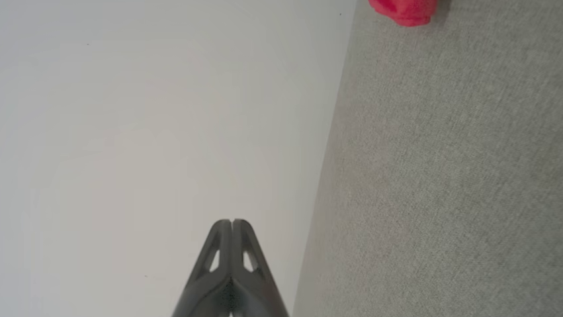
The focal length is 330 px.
**Question:** How far off is the surface at 309,124 from whoever took this picture?
[a] 145.3cm
[b] 64.6cm
[c] 218.0cm
[d] 96.9cm
**Answer:** [b]

**Question:** How far off is the surface at 121,55 from whoever took this picture?
[a] 53.7cm
[b] 83.5cm
[c] 129.8cm
**Answer:** [a]

**Question:** How far off is the surface at 151,108 from whoever took this picture?
[a] 21.3cm
[b] 35.0cm
[c] 57.5cm
**Answer:** [c]

**Question:** How far off is the surface at 147,14 from whoever took this picture?
[a] 7.0cm
[b] 13.7cm
[c] 26.8cm
[d] 52.5cm
**Answer:** [d]

**Question:** How far off is the surface at 339,37 from whoever took this picture?
[a] 130.0cm
[b] 283.3cm
[c] 59.7cm
**Answer:** [c]

**Question:** How far off is the surface at 131,257 from whoever took this picture?
[a] 37.5cm
[b] 64.7cm
**Answer:** [b]

**Question:** Can you tell how far the surface at 157,151 is from the camera?
[a] 92.8cm
[b] 60.0cm
**Answer:** [b]

